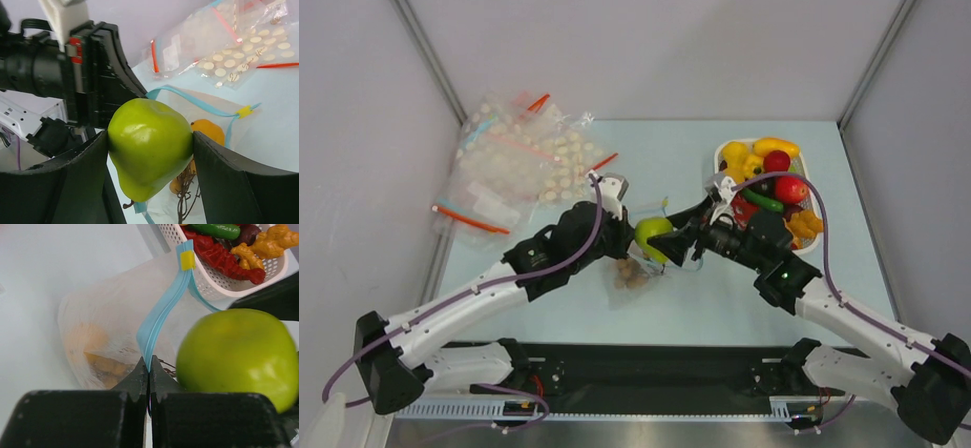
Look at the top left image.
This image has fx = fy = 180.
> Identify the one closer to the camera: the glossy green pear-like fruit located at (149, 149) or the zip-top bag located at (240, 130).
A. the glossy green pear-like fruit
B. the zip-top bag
A
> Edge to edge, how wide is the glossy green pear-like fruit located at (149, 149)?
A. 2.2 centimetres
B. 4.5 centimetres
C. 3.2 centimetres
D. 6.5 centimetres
D
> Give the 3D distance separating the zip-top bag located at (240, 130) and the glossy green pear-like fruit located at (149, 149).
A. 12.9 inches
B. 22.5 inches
A
